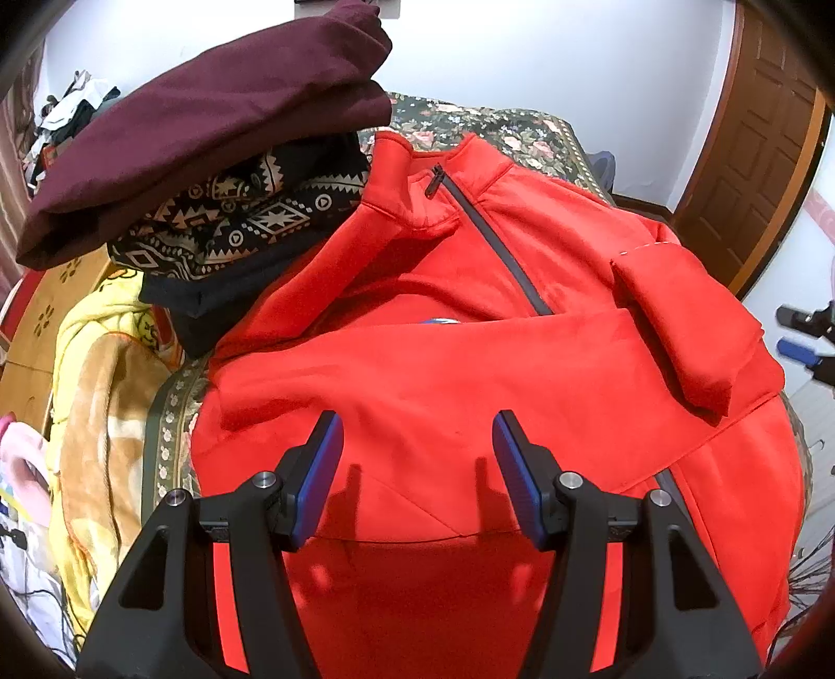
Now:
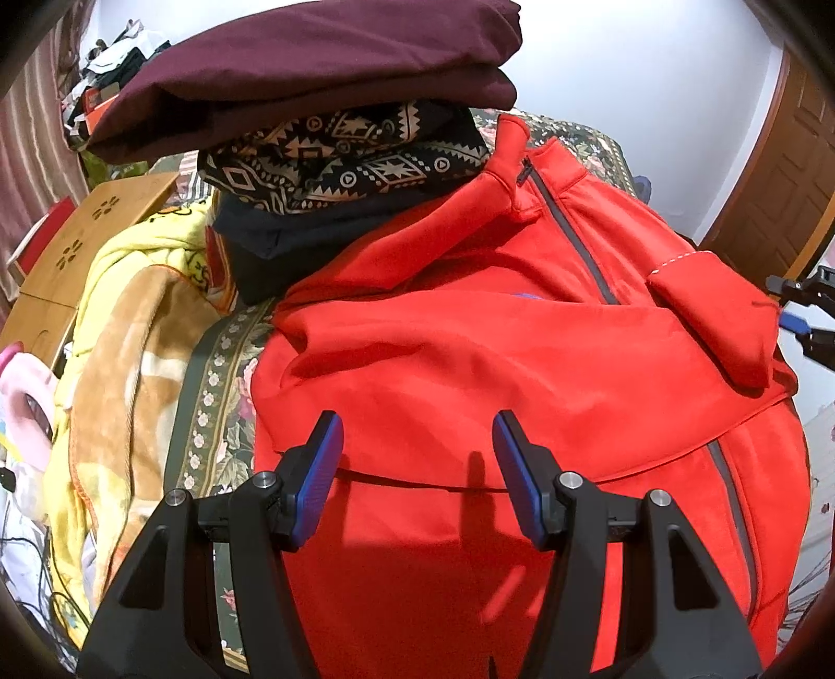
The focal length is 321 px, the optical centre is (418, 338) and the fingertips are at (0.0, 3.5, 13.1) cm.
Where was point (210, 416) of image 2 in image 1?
[168, 469]
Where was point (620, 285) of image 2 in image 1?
[553, 289]
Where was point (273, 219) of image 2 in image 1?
[186, 284]
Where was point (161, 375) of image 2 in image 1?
[125, 436]
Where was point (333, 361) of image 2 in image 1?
[248, 416]
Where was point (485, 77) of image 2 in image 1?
[346, 99]
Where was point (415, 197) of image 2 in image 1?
[311, 237]
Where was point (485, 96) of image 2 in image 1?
[347, 120]
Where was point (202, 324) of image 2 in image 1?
[155, 383]
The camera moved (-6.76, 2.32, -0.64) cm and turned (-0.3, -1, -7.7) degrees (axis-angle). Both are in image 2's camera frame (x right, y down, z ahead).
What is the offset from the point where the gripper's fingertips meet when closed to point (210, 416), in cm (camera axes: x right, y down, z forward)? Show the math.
Same point in image 1: (168, 469)
Lens distortion: too large to triangulate
Depth ≈ 22.2 cm
Right of the camera ≈ -17.4 cm
Down from the camera ≈ 6.5 cm
From the fingertips = (right, down, depth) - fingertips = (-17.4, 6.5, 22.2) - (0.0, 3.5, 13.1) = (-17.4, 3.0, 9.1) cm
Would closing now pinch that exact spot? no
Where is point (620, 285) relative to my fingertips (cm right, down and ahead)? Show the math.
Same point in image 1: (553, 289)
Lens distortion: too large to triangulate
Depth ≈ 25.4 cm
Right of the camera ≈ 19.0 cm
Down from the camera ≈ -5.0 cm
From the fingertips = (right, down, depth) - fingertips = (19.0, -5.0, 25.4) - (0.0, 3.5, 13.1) = (19.0, -8.5, 12.3) cm
Would closing now pinch that exact spot? no
